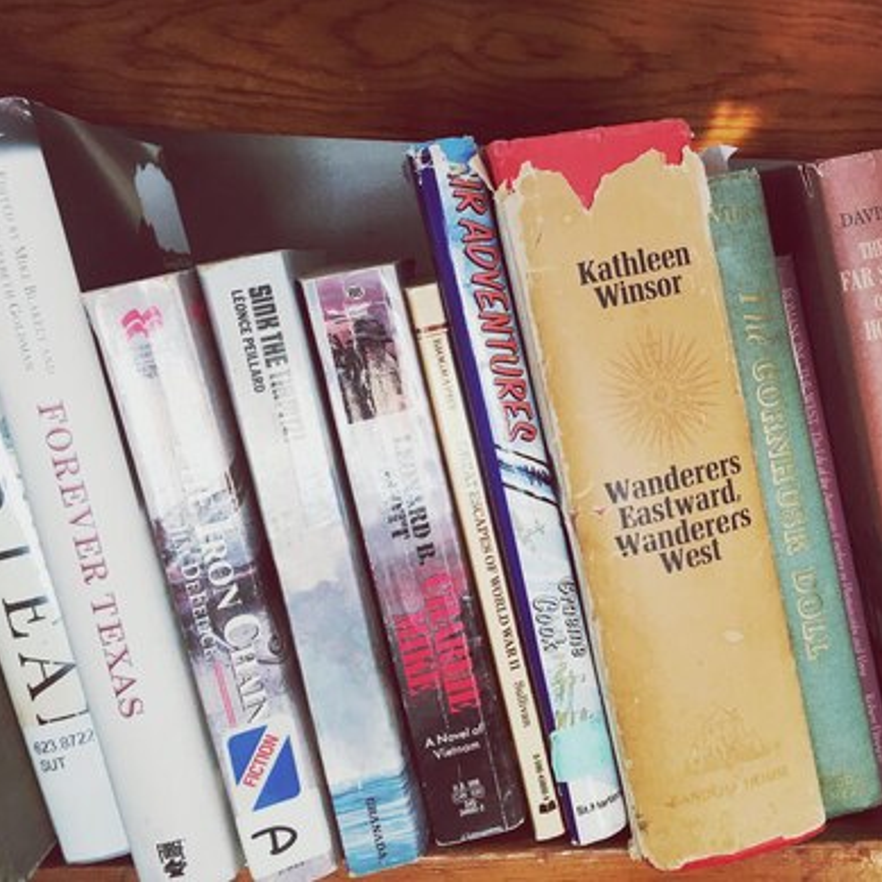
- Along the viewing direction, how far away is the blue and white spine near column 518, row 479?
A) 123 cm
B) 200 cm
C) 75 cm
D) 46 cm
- D
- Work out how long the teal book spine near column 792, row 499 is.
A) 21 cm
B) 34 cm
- A
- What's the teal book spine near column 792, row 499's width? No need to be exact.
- 2 cm
